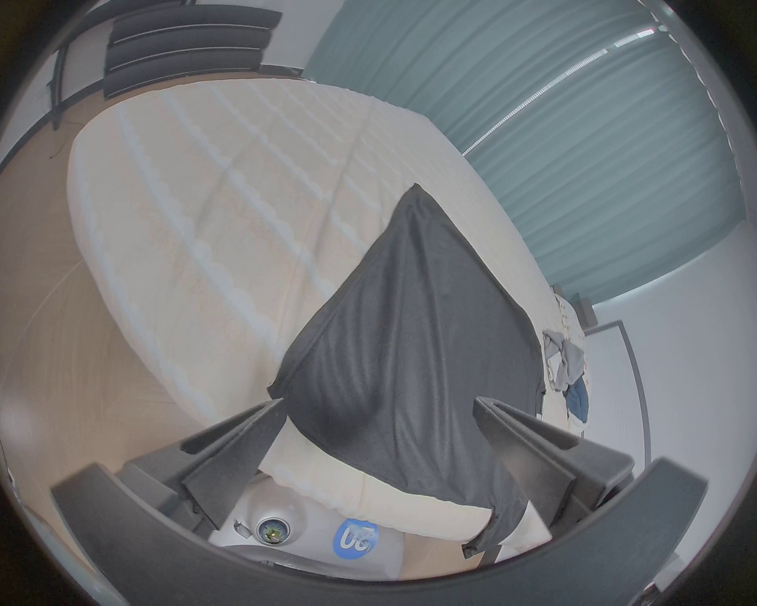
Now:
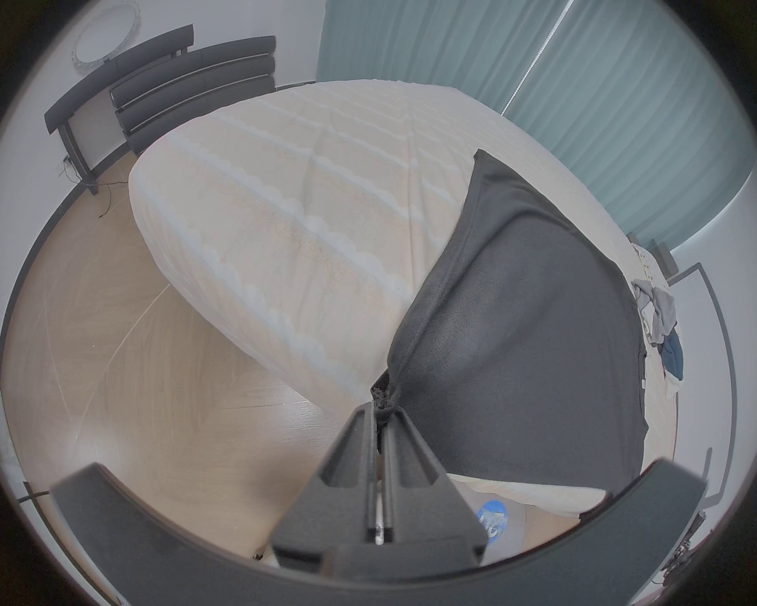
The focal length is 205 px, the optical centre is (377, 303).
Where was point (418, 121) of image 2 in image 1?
[364, 145]
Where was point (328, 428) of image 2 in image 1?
hidden
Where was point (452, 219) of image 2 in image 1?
[347, 260]
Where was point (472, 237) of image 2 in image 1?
[358, 284]
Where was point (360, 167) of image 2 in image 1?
[271, 190]
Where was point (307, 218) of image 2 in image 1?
[196, 243]
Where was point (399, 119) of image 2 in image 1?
[344, 139]
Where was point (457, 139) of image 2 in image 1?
[396, 172]
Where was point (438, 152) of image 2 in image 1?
[366, 183]
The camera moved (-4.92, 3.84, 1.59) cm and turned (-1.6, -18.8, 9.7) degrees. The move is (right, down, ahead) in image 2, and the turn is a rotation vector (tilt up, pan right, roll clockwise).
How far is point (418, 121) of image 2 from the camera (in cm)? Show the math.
In image 1: (364, 145)
Lens distortion: too large to triangulate
Estimated depth ≈ 31.7 cm
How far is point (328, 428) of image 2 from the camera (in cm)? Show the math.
In image 1: hidden, so can't triangulate
Estimated depth ≈ 47.2 cm
